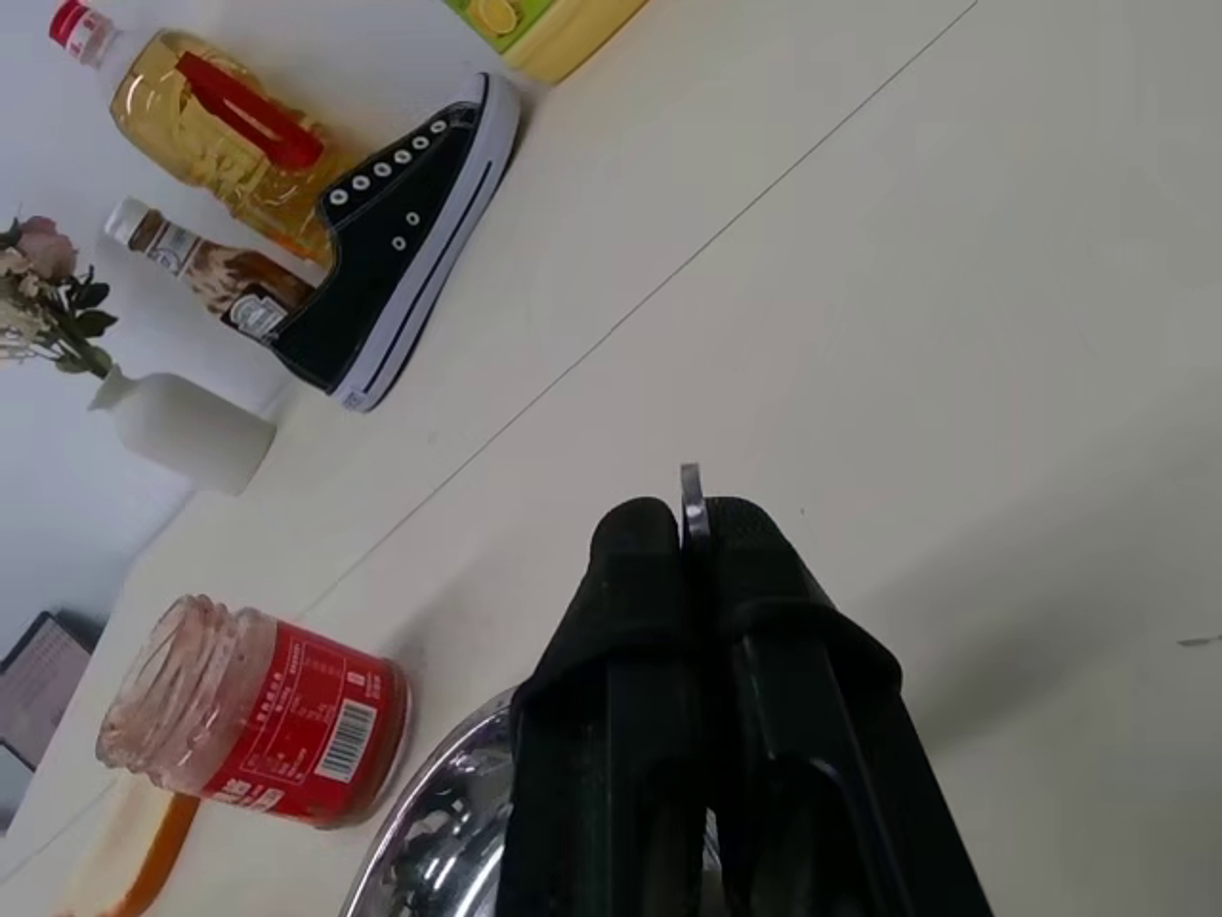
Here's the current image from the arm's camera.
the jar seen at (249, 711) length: 9.0 cm
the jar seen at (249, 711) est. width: 5.7 cm
